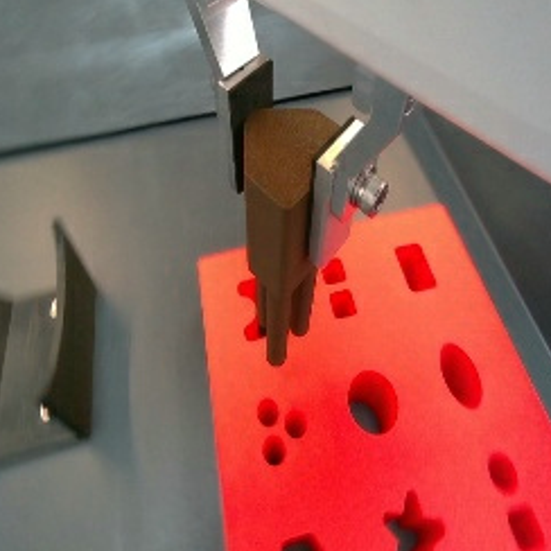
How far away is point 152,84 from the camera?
0.44 m

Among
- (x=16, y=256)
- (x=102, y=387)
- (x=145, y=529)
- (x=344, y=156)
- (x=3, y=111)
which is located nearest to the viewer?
(x=344, y=156)

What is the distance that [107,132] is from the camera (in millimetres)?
443

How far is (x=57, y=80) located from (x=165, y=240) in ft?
0.73

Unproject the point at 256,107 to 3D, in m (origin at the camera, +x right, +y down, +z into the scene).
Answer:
(-0.008, -0.050, 0.139)

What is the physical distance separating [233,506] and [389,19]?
217 mm

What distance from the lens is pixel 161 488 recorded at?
270mm

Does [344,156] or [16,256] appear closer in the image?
[344,156]

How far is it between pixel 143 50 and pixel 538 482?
50.2 centimetres

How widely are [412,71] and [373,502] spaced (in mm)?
209

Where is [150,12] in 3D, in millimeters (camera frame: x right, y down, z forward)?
(-155, -244, 430)

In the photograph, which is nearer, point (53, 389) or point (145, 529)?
point (53, 389)

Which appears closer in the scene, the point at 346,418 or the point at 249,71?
the point at 249,71

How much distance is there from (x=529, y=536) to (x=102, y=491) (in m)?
0.30

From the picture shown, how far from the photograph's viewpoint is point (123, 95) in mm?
439

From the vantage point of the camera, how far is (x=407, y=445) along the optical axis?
0.781ft

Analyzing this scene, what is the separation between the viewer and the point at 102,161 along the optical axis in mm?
425

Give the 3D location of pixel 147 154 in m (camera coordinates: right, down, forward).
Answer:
(-0.157, -0.112, 0.430)

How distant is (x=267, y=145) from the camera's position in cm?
12.8

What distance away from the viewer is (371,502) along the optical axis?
0.732ft

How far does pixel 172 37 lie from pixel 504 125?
45.9 cm

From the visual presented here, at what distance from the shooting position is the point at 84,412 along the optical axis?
0.28m

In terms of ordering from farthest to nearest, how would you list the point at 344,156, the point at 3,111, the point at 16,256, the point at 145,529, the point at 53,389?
the point at 3,111 > the point at 16,256 > the point at 145,529 > the point at 53,389 > the point at 344,156
